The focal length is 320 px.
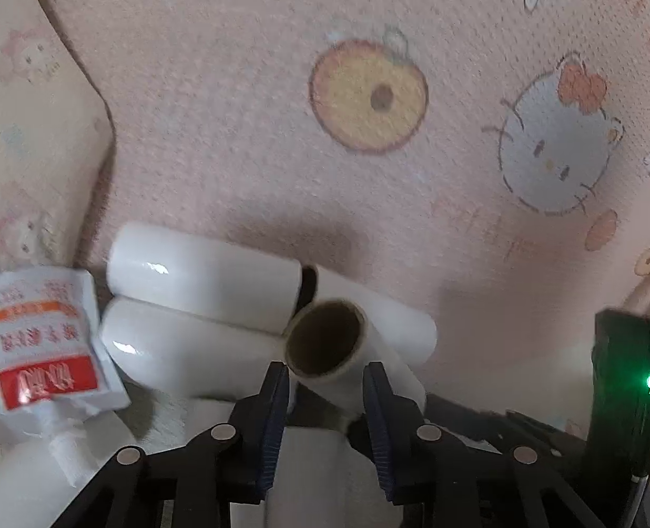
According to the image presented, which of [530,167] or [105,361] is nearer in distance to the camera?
[105,361]

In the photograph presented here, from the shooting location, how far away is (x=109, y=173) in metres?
0.121

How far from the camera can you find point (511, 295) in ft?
0.886

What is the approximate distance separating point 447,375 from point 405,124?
201mm

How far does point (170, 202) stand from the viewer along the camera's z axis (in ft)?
0.502

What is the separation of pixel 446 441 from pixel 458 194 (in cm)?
18.9

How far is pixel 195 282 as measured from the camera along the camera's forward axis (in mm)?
139

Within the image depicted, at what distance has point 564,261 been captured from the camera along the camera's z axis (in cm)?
26.5

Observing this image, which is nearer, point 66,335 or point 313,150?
point 66,335

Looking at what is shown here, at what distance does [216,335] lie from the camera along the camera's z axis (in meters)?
0.141

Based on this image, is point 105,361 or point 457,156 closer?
point 105,361

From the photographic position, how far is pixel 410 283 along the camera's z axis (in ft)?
0.762

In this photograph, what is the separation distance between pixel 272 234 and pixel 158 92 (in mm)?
104

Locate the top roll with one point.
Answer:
[332, 355]

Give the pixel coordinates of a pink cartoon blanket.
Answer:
[259, 97]

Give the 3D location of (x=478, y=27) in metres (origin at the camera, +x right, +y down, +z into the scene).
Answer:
(0.099, -0.160, 0.154)

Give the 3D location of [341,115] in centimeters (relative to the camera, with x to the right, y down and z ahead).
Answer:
(0.9, -8.8, 17.7)

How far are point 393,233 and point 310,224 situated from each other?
58 millimetres

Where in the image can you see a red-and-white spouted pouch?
[38, 339]

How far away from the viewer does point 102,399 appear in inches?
4.12
